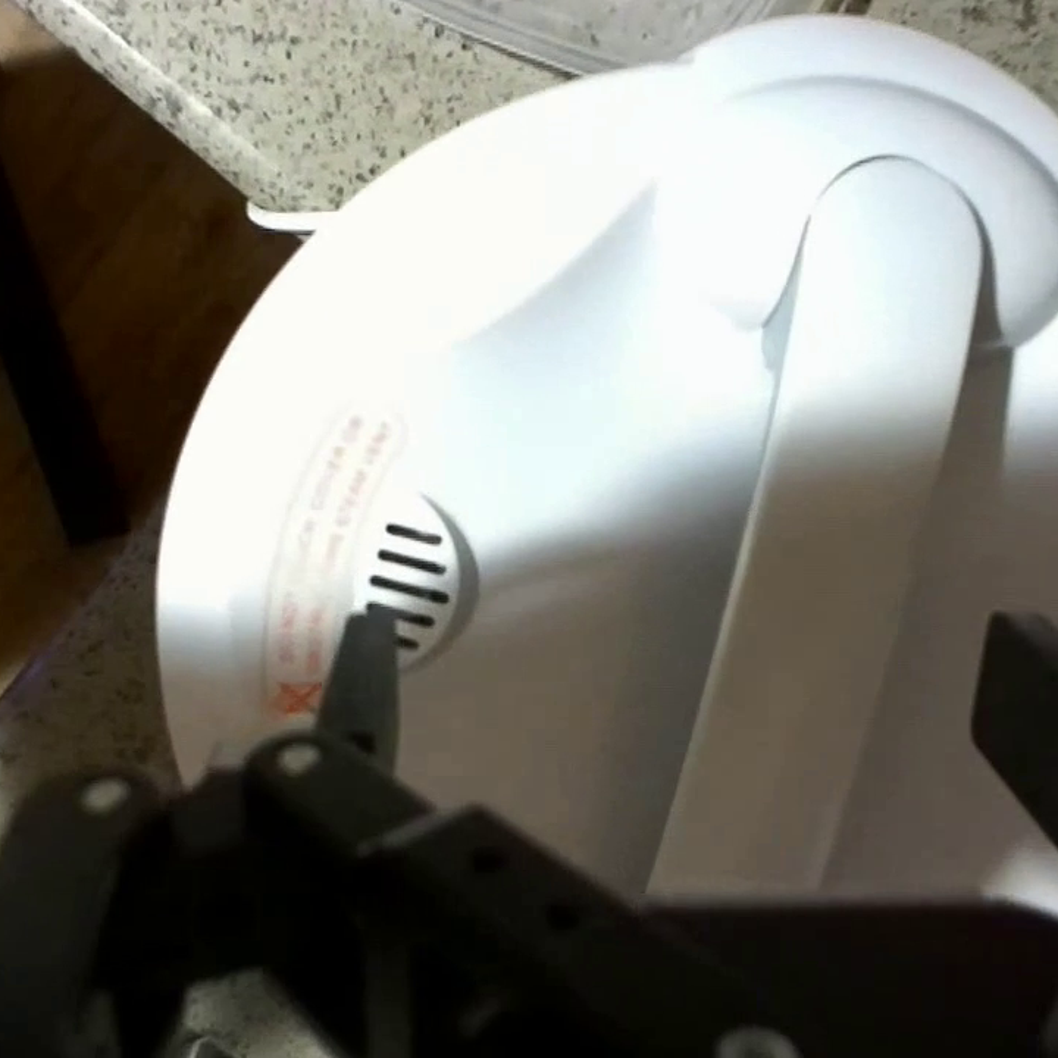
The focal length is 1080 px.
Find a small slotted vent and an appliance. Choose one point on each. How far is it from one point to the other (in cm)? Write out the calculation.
Small slotted vent: at (406, 563), depth: about 22.5 cm
Appliance: at (745, 379), depth: about 21.7 cm
Difference across the image: about 7.8 cm
Depth difference = 22.5 - 21.7 = 0.8 cm
Total distance = sqrt(difference across the image^2 + depth difference^2) = sqrt(7.8^2 + 0.8^2) = 7.8 cm
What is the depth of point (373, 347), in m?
0.216
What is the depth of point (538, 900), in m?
0.087
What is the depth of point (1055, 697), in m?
0.138
